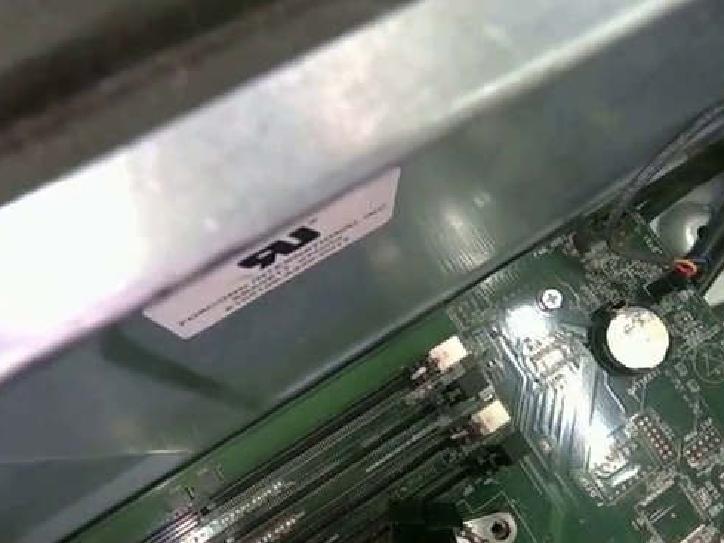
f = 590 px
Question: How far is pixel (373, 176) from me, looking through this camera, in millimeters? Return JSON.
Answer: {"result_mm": 63}

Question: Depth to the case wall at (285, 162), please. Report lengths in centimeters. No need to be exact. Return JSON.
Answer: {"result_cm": 6}

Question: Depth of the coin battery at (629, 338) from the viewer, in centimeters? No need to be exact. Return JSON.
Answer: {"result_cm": 17}

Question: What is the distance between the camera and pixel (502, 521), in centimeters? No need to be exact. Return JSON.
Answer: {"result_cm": 16}

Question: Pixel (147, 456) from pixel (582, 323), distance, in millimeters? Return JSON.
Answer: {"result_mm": 131}

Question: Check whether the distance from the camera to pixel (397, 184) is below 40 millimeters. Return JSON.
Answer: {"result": false}

